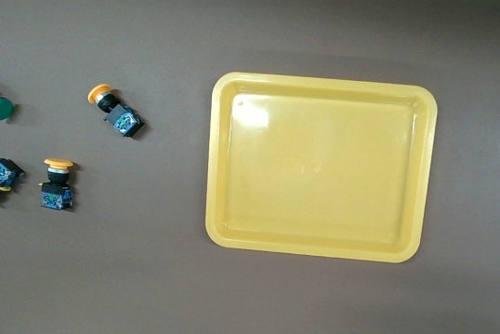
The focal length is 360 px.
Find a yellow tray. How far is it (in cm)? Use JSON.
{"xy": [216, 162], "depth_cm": 55.4}
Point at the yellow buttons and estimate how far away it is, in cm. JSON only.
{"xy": [57, 183], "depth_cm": 57.5}
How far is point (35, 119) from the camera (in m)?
0.585
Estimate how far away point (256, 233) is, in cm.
58.8
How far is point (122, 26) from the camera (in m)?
0.557
